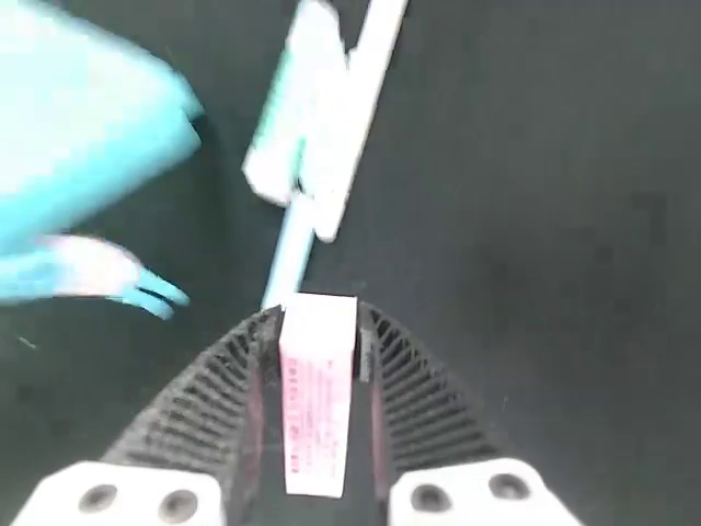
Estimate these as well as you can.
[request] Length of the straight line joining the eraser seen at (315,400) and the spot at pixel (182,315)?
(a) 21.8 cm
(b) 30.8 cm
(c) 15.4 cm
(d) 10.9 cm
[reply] c
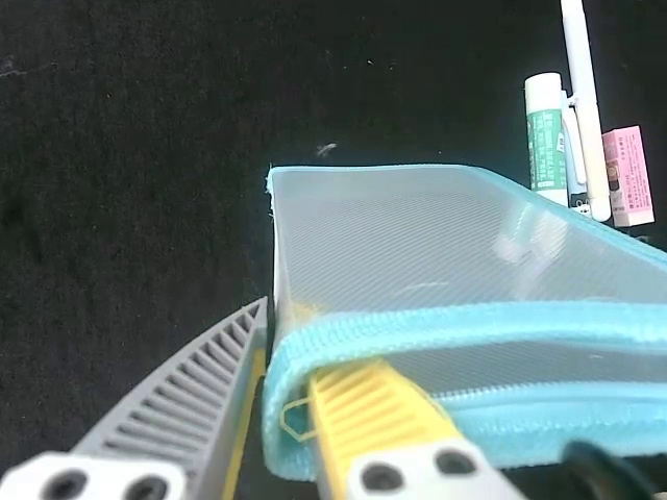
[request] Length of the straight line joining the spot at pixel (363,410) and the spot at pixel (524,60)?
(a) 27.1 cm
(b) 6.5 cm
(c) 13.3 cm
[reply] a
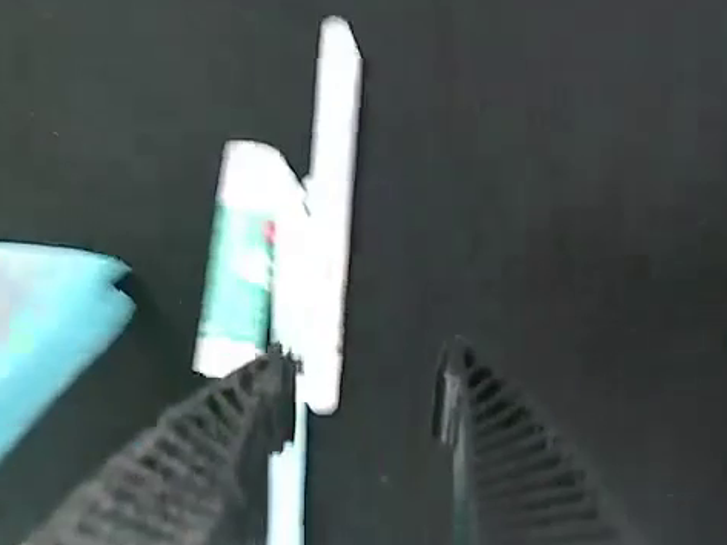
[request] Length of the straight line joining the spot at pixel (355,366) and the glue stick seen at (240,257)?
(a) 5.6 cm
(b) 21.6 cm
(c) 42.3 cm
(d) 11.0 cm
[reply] a
